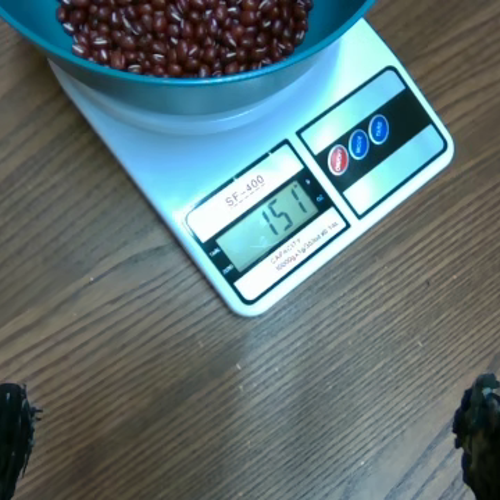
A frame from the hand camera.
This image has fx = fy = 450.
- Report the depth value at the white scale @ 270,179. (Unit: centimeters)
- About 22.7 centimeters.
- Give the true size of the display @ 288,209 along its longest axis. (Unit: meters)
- close to 0.052 meters
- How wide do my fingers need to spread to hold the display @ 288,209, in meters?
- Around 0.021 meters across.
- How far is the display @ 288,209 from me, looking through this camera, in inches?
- The depth is 9.0 inches.
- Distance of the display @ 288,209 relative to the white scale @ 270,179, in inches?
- It comes to 0.7 inches.
